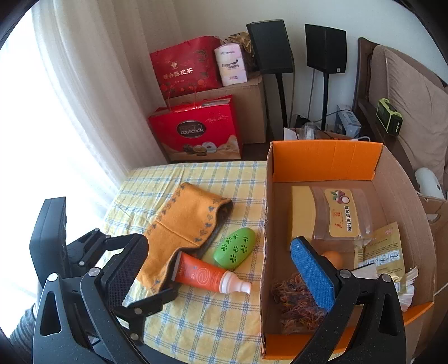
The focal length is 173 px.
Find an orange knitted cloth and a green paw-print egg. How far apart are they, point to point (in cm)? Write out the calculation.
Orange knitted cloth: pixel (182, 227), depth ≈ 30.1 cm
Green paw-print egg: pixel (234, 248), depth ≈ 23.8 cm
Offset across the image ≈ 9.0 cm
Depth offset = 30.1 - 23.8 = 6.3 cm
Distance = sqrt(offset across the image^2 + depth offset^2) = sqrt(9.0^2 + 6.3^2) = 11.0 cm
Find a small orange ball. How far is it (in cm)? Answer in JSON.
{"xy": [334, 258], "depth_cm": 17.7}
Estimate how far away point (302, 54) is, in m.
0.588
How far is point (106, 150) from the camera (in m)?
0.401
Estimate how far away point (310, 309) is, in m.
0.150
